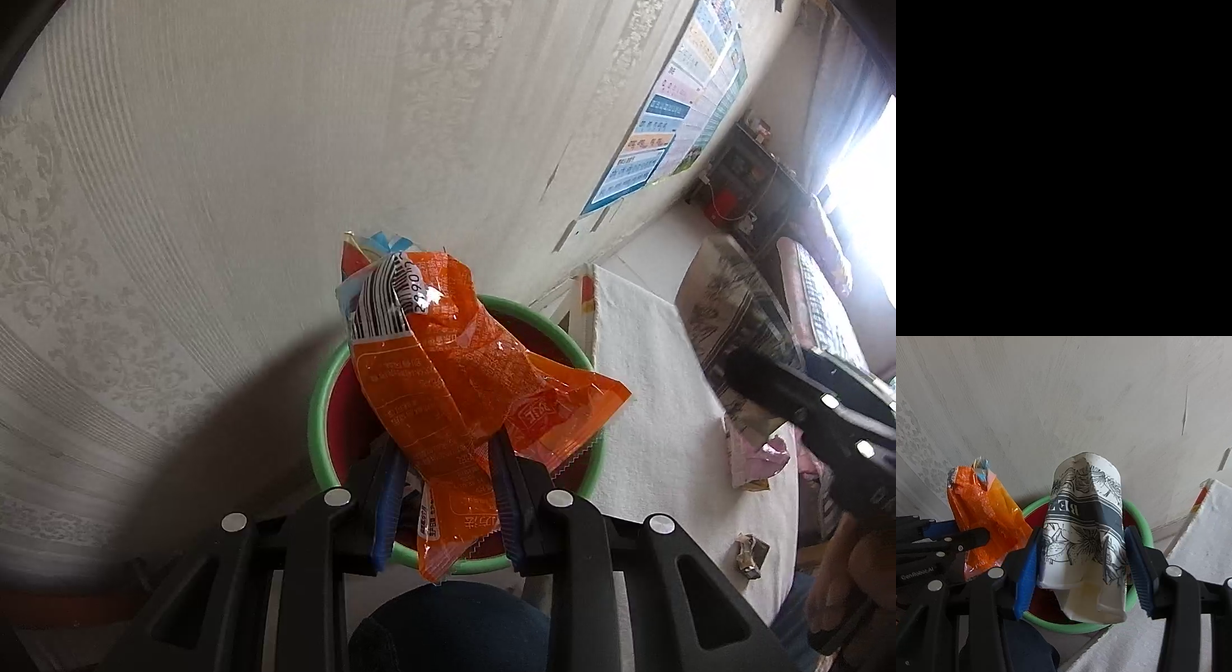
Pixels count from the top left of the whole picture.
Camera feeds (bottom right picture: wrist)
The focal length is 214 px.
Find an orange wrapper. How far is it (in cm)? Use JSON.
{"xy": [982, 516], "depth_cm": 17.8}
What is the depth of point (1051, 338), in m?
0.224
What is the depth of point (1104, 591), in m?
0.087
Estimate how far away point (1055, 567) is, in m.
0.094
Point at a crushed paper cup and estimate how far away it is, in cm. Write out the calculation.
Pixel: (1086, 530)
Edges: (1041, 535), (1124, 540)
Size in the image = √((1124 − 1041)² + (540 − 535)²) = 83 px
Physical size ≈ 4.2 cm
Depth = focal length × physical size ÷ size in the image = 214 × 4.2 ÷ 83 = 10.8 cm
